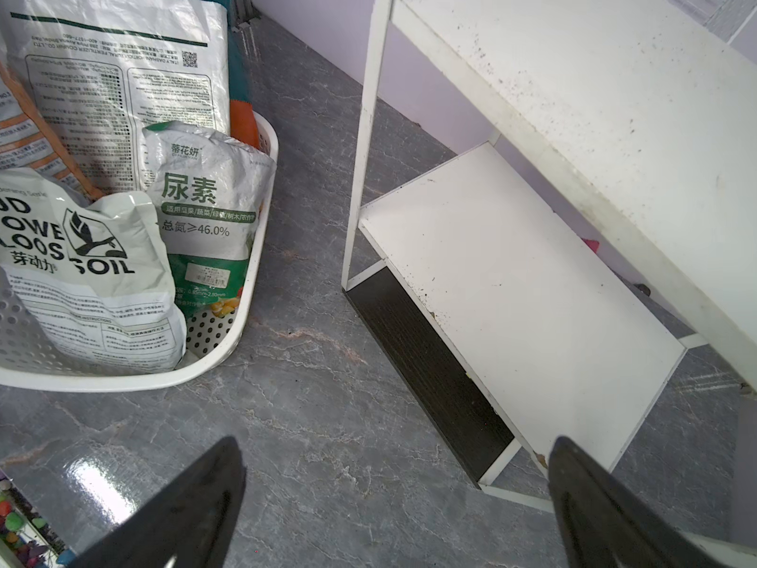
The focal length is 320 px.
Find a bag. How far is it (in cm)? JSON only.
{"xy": [208, 188], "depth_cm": 30.0}
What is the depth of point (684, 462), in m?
0.456
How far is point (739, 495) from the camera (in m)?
0.450
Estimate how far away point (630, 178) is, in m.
0.128
